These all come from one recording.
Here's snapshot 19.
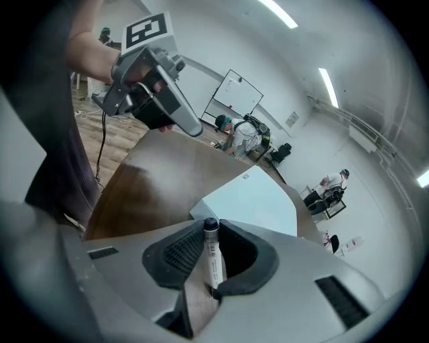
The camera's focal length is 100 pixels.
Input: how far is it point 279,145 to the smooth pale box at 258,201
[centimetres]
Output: 458.5cm
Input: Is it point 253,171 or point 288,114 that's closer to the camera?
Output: point 253,171
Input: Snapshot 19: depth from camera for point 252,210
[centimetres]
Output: 19.4cm
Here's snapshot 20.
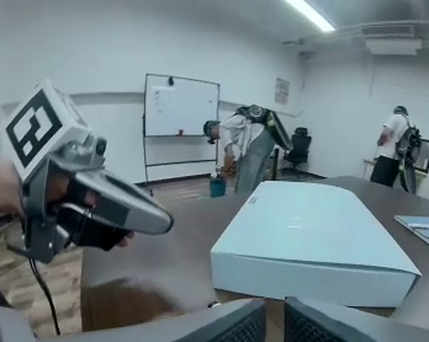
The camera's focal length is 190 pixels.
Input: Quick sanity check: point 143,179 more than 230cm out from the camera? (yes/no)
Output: yes
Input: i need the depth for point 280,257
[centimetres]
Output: 16.7cm
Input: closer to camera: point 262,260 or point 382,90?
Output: point 262,260
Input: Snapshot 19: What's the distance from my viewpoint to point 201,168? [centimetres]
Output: 30.5cm
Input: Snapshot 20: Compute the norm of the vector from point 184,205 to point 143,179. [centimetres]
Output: 295.4cm
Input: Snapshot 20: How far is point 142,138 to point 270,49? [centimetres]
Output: 312.6cm
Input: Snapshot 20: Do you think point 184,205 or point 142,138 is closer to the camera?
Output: point 184,205
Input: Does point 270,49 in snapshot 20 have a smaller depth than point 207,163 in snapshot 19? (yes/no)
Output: no
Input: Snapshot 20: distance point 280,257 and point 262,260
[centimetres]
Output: 2.0cm
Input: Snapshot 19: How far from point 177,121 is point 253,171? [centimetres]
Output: 29.2cm
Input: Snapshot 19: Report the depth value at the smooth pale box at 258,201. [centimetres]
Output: 22.8cm
